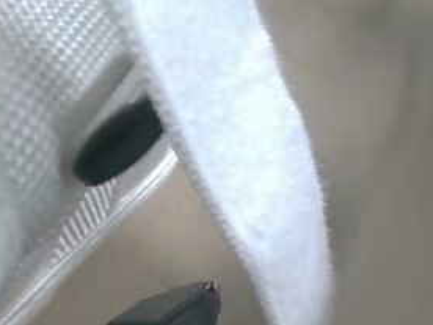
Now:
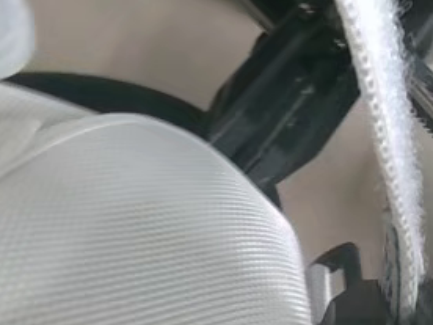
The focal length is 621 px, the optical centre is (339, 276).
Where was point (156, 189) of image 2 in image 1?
out of view
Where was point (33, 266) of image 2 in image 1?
out of view
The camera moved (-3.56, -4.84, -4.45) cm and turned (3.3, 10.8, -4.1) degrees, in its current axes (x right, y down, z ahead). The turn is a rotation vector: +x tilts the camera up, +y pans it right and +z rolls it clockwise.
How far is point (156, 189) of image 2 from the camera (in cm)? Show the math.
Same point in image 1: out of view, so can't triangulate
Depth by eye ≈ 12.2 cm
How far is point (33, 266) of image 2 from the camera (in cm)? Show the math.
Same point in image 1: out of view, so can't triangulate
Depth by eye ≈ 9.9 cm
